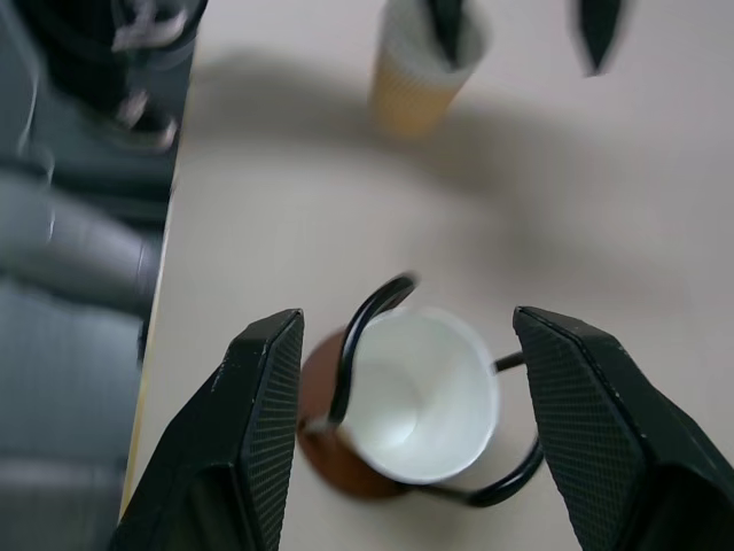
1. What's the camera's distance to the spot at pixel (353, 520)?
25.3cm.
2. Compared to the spot at pixel (384, 110), how much farther from the lens is the spot at pixel (46, 377)?
54.4cm.
3. depth from camera for the spot at pixel (49, 211)
37.1cm.
4. Is the spot at pixel (560, 452) nearer than 4cm to the camera or not? Return a boolean.
False
5. How far is the spot at pixel (184, 323) from me, looking through this camera?
28.0cm.
6. Where along the depth axis is the spot at pixel (416, 435), counting from the camera?
25.9cm.
7. Give the 3D distance separating the spot at pixel (46, 377) and the spot at pixel (184, 323).
80.4cm.
